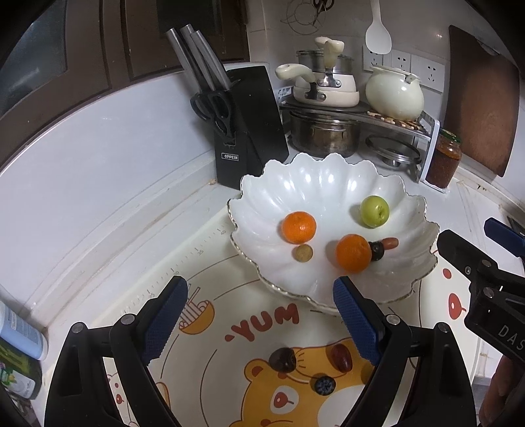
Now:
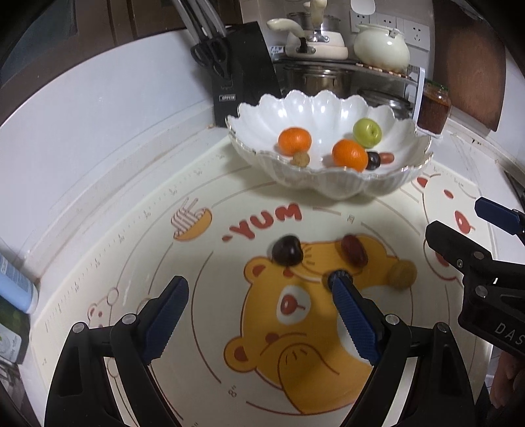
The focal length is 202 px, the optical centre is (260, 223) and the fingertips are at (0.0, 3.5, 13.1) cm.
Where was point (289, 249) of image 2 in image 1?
[284, 363]
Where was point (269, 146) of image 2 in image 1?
[273, 227]
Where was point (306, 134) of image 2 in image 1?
[311, 219]
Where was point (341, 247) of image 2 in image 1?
[330, 353]
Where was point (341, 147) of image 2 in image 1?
[345, 246]
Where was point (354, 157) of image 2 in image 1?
[357, 257]
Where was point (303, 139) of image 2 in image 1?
[307, 227]
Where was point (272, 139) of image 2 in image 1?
[276, 217]
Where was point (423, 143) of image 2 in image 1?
[431, 235]
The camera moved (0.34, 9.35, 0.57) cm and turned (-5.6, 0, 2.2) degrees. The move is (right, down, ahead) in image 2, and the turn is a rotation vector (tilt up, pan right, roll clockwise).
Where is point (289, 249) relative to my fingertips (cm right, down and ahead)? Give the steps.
Match in image 1: (284, 363)
Lens distortion: too large to triangulate
Estimated depth: about 16.2 cm
Right of the camera = (x - centre x) * depth / focal length = (289 - 260) * 16.2 / 202 = 2.3 cm
Down from the camera = (y - centre y) * depth / focal length = (249 - 223) * 16.2 / 202 = 2.1 cm
From the fingertips = (right, down, depth) - fingertips = (2.3, 2.1, 16.2) - (0.0, 3.5, 13.1) = (2.3, -1.4, 3.1) cm
If I closed now, would that point be between the fingertips? no
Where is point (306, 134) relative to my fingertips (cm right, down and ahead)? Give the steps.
Match in image 1: (311, 219)
Lens distortion: too large to triangulate
Estimated depth: about 25.6 cm
Right of the camera: about 6.5 cm
Down from the camera: about -12.3 cm
From the fingertips = (right, down, depth) - fingertips = (6.5, -12.3, 25.6) - (0.0, 3.5, 13.1) = (6.5, -15.8, 12.5) cm
If I closed now, would that point be between the fingertips? no
